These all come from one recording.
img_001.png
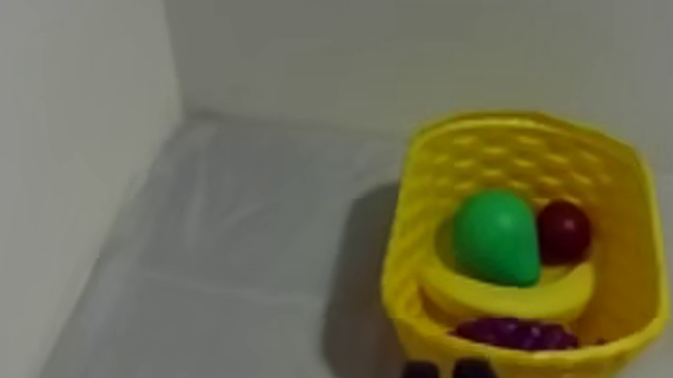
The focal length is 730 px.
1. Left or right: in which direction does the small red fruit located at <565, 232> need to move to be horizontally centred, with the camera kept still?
left
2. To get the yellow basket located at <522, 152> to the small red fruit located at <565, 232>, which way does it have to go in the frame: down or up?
down
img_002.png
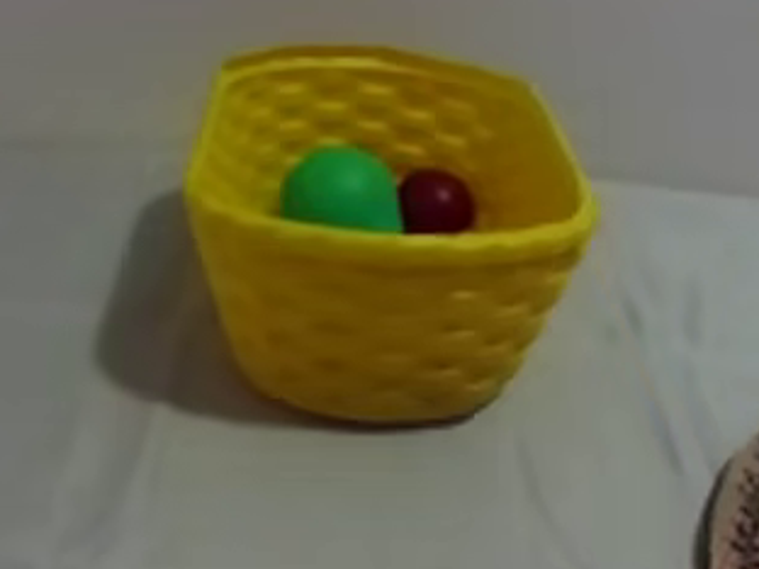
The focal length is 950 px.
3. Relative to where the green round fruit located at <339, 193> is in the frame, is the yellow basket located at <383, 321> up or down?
down
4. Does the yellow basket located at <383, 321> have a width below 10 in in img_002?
yes
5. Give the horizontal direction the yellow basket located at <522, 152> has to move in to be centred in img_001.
left
